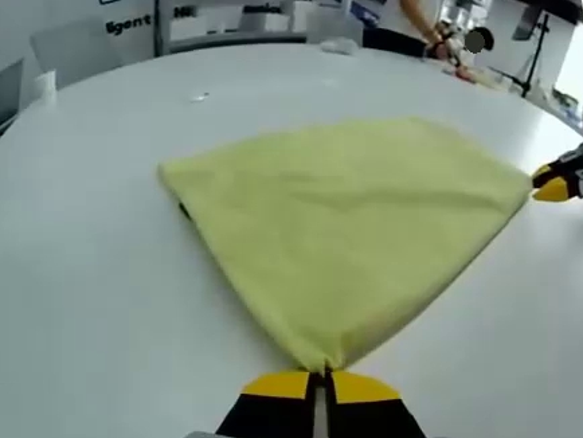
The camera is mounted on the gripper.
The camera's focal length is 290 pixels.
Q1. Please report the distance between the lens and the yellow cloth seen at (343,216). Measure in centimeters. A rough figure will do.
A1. 20 cm.

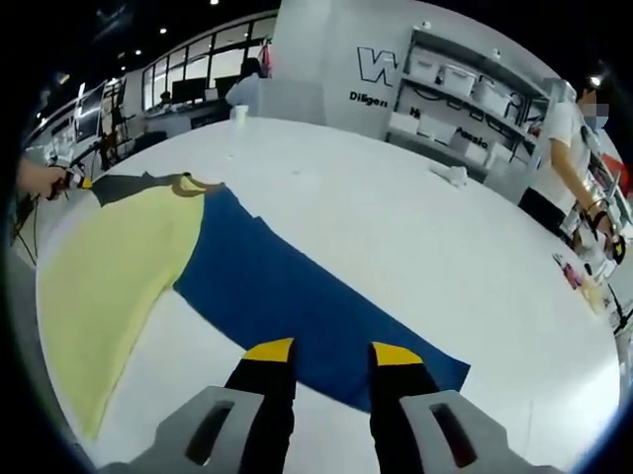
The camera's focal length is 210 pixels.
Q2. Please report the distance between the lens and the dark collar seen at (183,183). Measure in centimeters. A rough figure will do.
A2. 33 cm.

